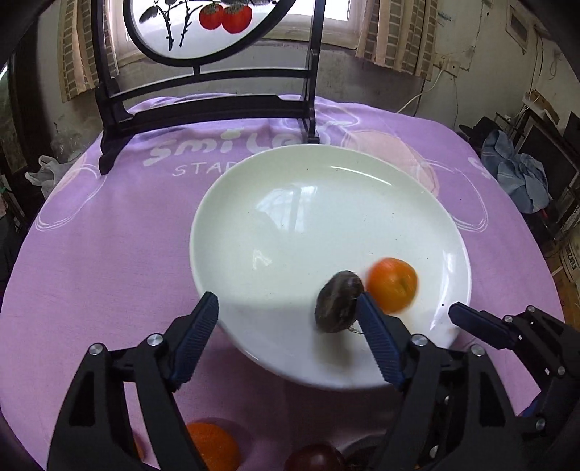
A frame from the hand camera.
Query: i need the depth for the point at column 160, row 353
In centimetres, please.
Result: 6.5
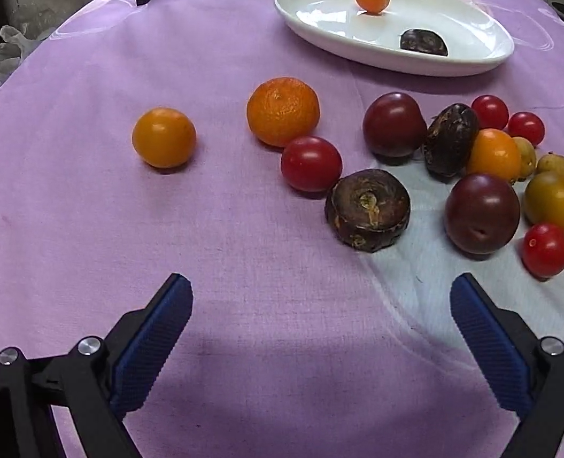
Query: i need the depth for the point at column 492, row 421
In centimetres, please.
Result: 10.5
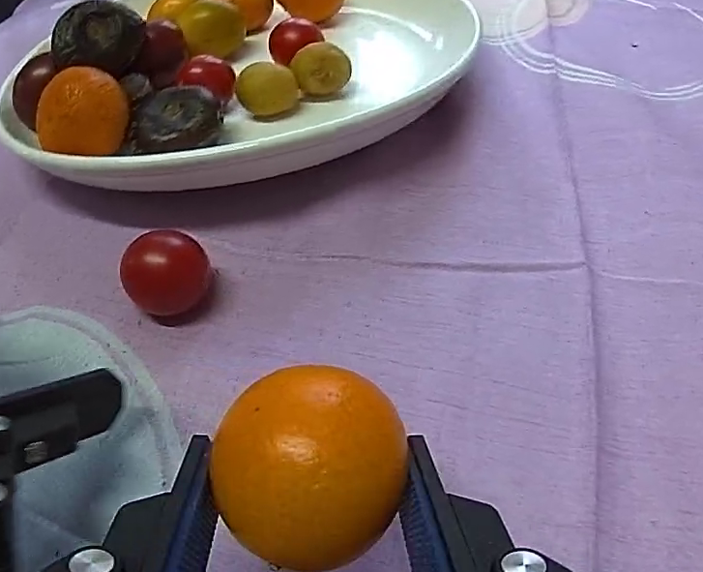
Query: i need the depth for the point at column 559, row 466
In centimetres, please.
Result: 14.9
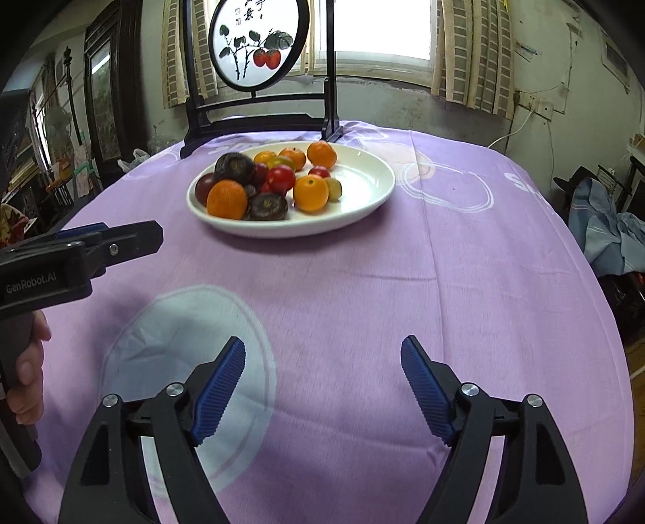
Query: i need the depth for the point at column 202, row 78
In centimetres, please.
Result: 79.7
